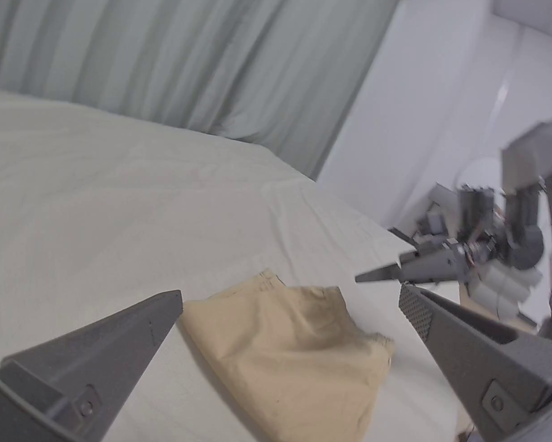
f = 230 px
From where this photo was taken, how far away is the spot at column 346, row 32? 52.5 inches
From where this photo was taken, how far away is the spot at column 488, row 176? 71.2 inches
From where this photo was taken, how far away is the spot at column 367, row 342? 12.8 inches
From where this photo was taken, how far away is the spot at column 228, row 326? 11.2 inches
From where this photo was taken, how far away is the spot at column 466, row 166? 74.5 inches
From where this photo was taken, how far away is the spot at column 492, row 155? 68.7 inches
